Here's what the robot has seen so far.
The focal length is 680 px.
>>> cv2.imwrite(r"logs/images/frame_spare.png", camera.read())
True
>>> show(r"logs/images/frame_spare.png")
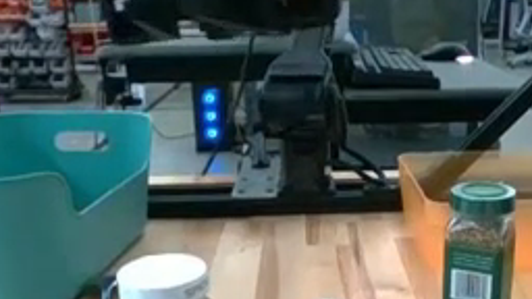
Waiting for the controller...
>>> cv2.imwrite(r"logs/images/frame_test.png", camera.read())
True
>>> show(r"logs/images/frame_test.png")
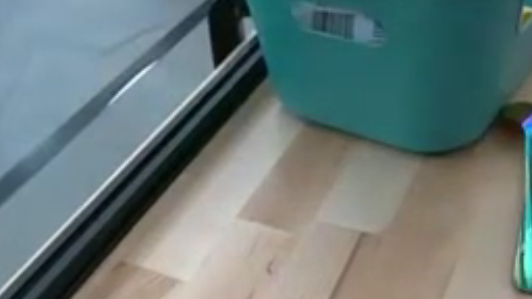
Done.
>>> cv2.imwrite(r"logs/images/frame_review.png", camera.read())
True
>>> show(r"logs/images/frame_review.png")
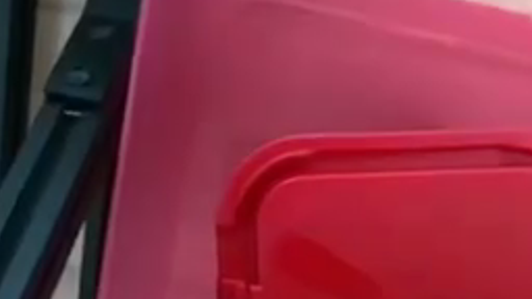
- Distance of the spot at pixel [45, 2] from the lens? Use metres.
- 0.29 metres.
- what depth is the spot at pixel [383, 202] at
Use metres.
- It's about 0.08 metres away.
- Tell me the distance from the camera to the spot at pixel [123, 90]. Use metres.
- 0.23 metres, roughly.
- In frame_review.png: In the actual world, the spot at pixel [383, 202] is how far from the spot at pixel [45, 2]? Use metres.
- 0.24 metres or so.
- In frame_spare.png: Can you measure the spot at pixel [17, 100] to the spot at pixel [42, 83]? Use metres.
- The distance is about 0.20 metres.
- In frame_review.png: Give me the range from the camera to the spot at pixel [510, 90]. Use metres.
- It's 0.27 metres away.
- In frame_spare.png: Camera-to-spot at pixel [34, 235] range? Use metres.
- 0.51 metres or so.
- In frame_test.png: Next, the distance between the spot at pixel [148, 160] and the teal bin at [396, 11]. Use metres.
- Straight line: 0.18 metres.
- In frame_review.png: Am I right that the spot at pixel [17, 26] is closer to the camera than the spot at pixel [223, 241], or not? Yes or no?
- No
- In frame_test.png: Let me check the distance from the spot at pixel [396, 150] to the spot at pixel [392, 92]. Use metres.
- I get 0.05 metres.
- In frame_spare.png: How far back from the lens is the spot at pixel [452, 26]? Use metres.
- The depth is 1.85 metres.
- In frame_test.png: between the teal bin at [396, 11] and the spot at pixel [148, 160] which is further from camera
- The spot at pixel [148, 160] is the farther one.
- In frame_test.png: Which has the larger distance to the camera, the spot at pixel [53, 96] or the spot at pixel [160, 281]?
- The spot at pixel [53, 96] lies farther out.
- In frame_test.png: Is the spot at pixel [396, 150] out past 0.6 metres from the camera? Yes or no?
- No
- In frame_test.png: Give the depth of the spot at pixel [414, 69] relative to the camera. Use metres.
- Close to 0.38 metres.
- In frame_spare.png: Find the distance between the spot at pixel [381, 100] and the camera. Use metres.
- Close to 1.19 metres.
